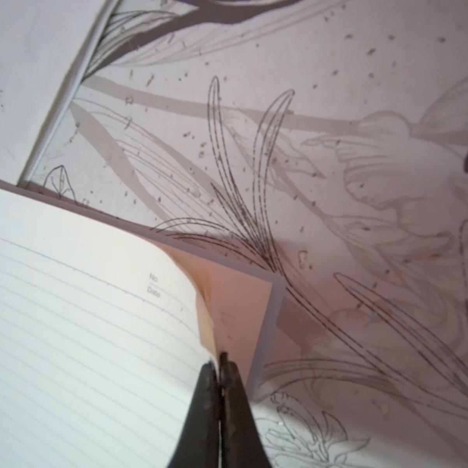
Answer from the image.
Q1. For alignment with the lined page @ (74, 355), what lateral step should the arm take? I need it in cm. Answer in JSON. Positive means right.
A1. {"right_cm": -7.1}

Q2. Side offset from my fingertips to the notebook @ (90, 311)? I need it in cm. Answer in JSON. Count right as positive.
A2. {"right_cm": -6.1}

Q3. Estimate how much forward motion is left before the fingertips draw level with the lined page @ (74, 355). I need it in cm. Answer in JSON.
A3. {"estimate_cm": 2.6}

